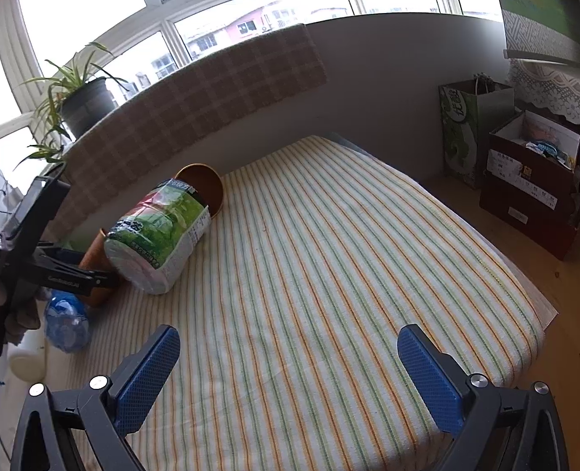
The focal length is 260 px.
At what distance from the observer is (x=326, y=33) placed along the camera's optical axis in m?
0.35

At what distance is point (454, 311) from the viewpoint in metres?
0.13

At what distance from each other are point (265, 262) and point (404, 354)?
0.492 ft

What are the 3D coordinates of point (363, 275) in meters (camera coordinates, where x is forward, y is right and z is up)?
(0.180, 0.053, -0.028)

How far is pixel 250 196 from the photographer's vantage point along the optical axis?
0.32 m

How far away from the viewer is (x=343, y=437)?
0.341ft

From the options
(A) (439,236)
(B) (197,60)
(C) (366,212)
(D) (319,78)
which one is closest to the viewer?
(A) (439,236)

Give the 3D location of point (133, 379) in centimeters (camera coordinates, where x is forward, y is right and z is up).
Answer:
(6.3, -5.1, -4.6)

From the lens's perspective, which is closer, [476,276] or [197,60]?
[476,276]

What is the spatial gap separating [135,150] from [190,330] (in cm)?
33.9

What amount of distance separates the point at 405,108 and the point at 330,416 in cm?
57.7

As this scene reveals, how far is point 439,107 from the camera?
0.50m

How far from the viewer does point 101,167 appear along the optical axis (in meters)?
0.36

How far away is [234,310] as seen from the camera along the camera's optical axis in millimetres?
195

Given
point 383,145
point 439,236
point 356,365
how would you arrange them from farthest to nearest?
point 383,145 > point 439,236 > point 356,365

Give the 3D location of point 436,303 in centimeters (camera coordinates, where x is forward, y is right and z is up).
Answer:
(14.3, 9.4, -4.2)

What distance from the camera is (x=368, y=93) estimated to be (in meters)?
0.44

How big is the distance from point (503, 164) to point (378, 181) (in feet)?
1.12

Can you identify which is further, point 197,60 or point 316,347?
point 197,60

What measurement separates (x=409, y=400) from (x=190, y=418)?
140mm

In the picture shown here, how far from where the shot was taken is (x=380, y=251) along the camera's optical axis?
191 mm

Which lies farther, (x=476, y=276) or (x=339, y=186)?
(x=339, y=186)

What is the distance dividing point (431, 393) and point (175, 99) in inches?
18.14
